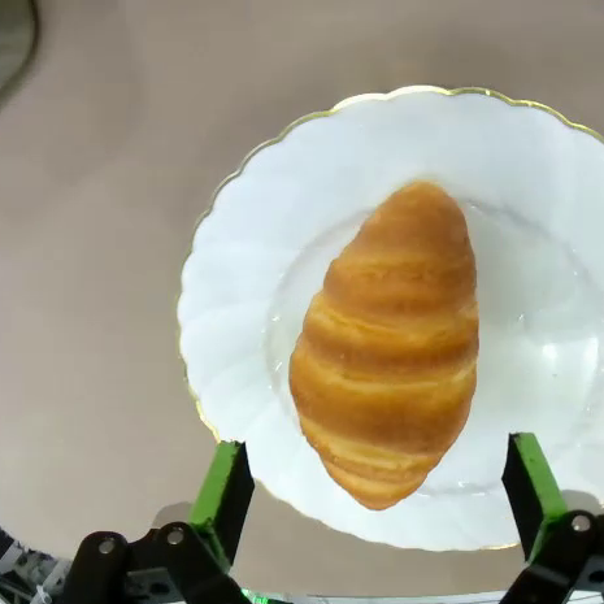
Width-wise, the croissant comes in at 6.3 centimetres.
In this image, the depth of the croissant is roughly 14.8 centimetres.
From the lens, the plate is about 15.4 centimetres away.
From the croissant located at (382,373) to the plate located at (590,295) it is 8.1 centimetres.
